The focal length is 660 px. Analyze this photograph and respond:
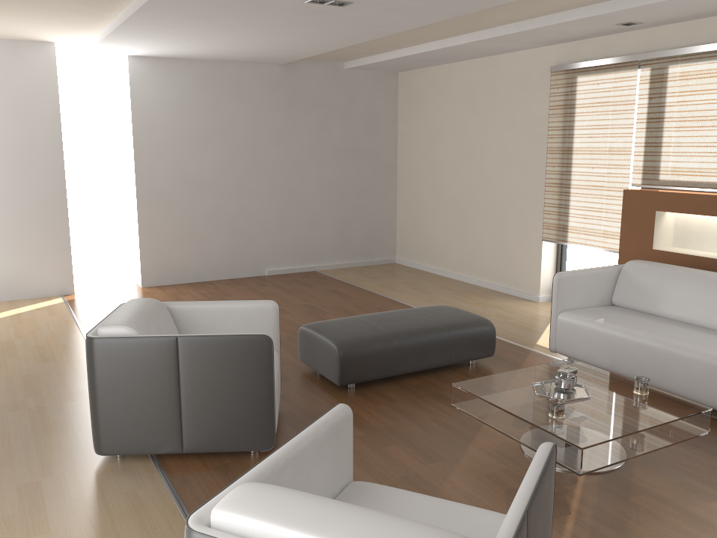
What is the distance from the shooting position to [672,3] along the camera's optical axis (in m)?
4.51

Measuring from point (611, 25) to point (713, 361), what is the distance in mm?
2904

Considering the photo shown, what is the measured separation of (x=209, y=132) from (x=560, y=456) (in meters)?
5.81

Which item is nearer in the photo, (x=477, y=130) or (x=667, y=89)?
(x=667, y=89)

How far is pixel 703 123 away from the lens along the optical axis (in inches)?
200

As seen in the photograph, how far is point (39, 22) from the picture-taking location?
18.3 ft

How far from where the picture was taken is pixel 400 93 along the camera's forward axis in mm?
8657

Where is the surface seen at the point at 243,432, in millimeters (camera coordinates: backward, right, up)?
(-3306, -574, -815)

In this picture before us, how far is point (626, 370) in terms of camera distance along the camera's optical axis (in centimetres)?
434

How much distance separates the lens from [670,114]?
17.4 ft

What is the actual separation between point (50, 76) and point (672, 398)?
248 inches

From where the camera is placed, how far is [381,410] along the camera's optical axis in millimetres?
3986

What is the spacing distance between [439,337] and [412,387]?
0.41m

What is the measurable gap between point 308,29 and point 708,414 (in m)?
4.08

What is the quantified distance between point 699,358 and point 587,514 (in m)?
1.53

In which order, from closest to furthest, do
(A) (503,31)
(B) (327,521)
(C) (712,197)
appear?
(B) (327,521) → (C) (712,197) → (A) (503,31)

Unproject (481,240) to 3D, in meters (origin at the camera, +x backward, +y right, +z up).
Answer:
(-7.49, 1.39, 0.32)

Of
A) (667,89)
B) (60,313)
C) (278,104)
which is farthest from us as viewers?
(278,104)

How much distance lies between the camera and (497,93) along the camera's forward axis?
278 inches

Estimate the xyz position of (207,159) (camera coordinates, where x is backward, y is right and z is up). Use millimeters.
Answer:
(-7591, -1728, 1260)

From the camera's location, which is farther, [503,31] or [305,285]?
[305,285]

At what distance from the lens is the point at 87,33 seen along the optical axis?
6.12 meters

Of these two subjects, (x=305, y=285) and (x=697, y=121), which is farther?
(x=305, y=285)
